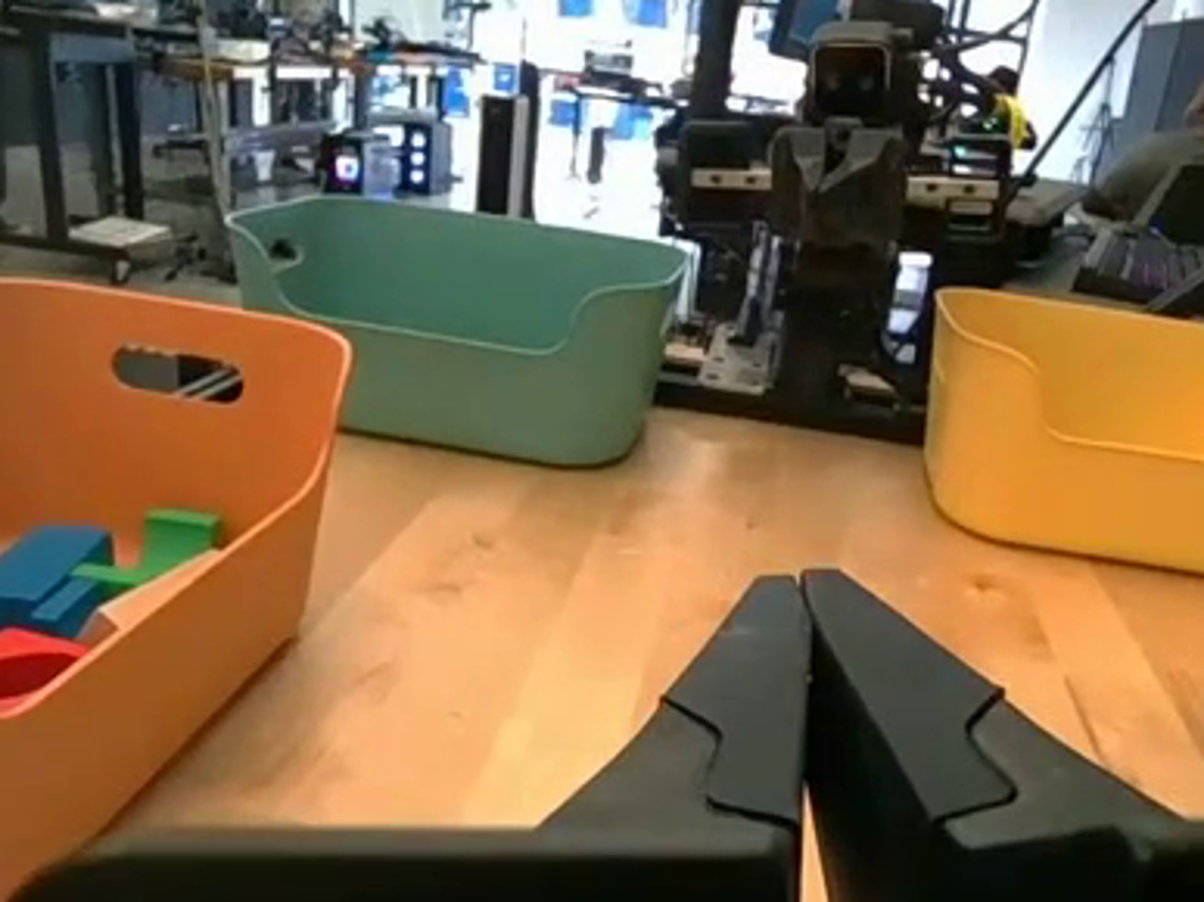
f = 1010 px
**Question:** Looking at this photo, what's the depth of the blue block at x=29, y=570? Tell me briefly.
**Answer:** 14.7 inches from the camera.

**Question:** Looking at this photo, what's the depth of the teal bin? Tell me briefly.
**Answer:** 29.3 inches from the camera.

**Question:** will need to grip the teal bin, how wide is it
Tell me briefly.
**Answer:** It's about 9.7 inches across.

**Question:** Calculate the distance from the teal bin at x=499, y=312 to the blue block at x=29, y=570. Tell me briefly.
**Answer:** It's about 16.3 inches.

